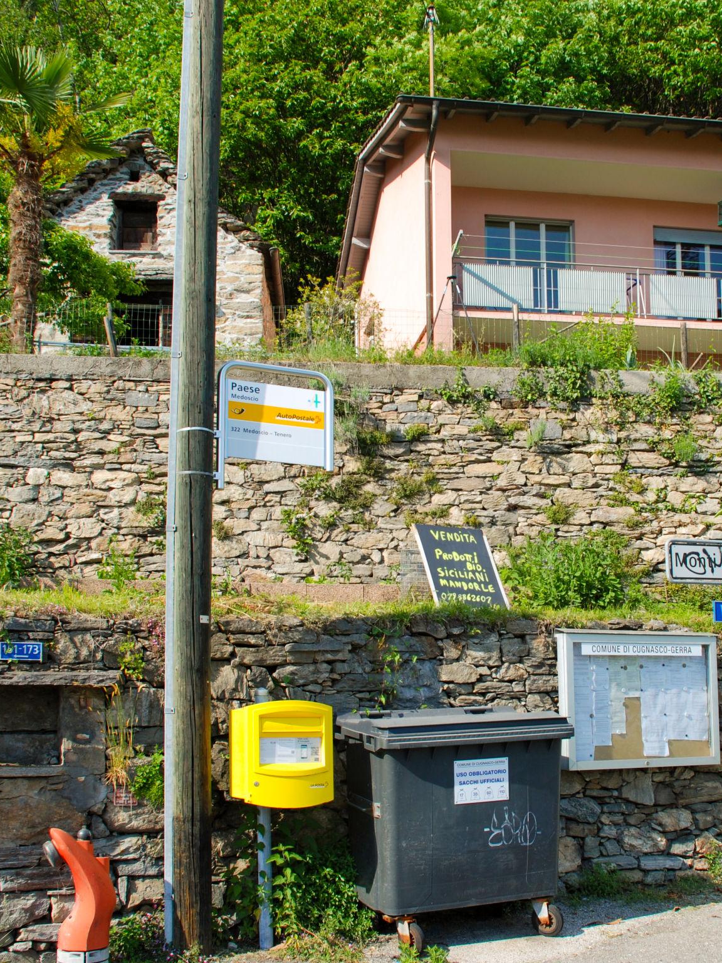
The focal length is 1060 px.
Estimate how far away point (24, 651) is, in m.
5.926
